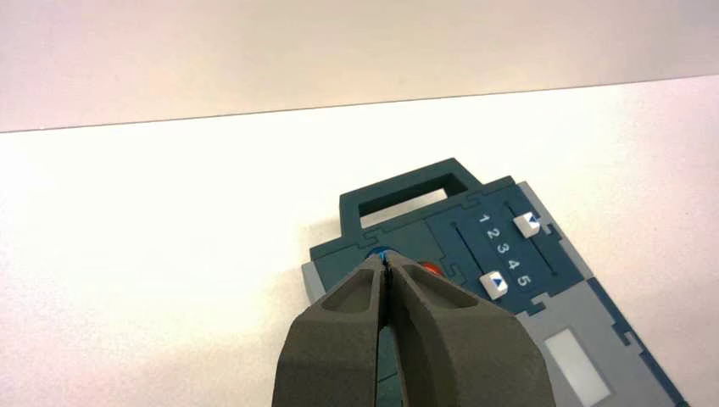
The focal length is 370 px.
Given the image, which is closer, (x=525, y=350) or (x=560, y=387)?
(x=525, y=350)

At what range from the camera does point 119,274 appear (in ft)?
1.174

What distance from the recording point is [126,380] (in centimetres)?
31.3

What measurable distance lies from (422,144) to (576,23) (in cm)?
23.5

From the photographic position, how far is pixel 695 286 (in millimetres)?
391

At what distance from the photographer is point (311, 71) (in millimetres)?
429

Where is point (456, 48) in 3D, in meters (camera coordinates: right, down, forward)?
(0.118, -0.188, 0.440)

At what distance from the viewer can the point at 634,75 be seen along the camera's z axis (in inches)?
21.09

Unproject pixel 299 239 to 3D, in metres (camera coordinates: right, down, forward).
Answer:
(-0.062, 0.036, 0.388)

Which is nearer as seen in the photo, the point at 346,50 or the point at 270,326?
the point at 270,326

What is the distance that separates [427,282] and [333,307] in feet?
0.099

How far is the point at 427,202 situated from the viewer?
1.374ft

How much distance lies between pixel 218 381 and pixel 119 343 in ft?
0.319

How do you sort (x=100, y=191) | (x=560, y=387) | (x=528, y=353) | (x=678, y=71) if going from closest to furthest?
1. (x=528, y=353)
2. (x=560, y=387)
3. (x=100, y=191)
4. (x=678, y=71)

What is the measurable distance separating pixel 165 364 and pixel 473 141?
0.415 m

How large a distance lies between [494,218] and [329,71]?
256 millimetres

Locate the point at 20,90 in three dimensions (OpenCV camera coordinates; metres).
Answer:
(-0.356, -0.121, 0.384)

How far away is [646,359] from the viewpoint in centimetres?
26.9

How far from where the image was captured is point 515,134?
18.91 inches

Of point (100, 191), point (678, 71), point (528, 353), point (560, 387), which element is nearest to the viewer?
point (528, 353)

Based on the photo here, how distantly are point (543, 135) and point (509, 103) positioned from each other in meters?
0.063

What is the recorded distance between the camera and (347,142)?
456 mm

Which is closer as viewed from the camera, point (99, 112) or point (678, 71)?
point (99, 112)
